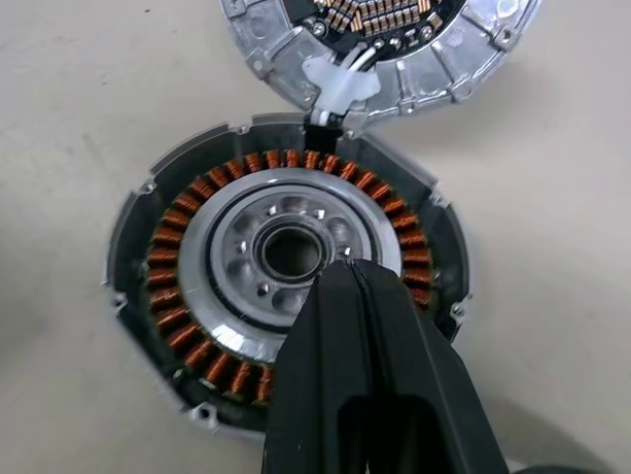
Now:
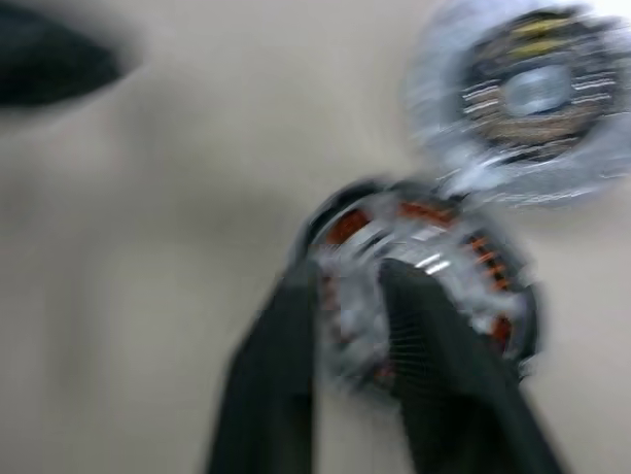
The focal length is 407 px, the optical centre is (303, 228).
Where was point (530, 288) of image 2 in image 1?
[446, 212]
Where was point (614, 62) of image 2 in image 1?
out of view
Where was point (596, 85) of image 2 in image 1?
out of view
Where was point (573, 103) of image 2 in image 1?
out of view
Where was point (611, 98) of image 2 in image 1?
out of view
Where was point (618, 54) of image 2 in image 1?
out of view
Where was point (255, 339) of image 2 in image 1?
on the gripper
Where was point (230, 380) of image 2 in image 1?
on the gripper
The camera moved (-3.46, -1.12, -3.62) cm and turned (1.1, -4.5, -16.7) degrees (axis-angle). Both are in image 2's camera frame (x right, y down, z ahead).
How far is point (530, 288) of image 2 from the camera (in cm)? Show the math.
Same point in image 1: (446, 212)
Lens distortion: small
Corrected for the turn = (446, 212) rotated by (-1.1, 4.5, 16.7) degrees = (480, 267)
Shift in x = 480 - 530 = -50 px
Pixels from centre = 480 - 303 = 177 px
Depth = (focal length × move right - pixels from centre × move ahead) / shift = (407 × (-3.46) - 177 × (-3.62)) / (-50) = (-1408.22 - (-640.74)) / (-50) = -767.48 / (-50) = 15.3 cm
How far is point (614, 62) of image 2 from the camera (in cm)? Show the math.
Same point in image 1: out of view, so can't triangulate
Depth by eye ≈ 14.0 cm
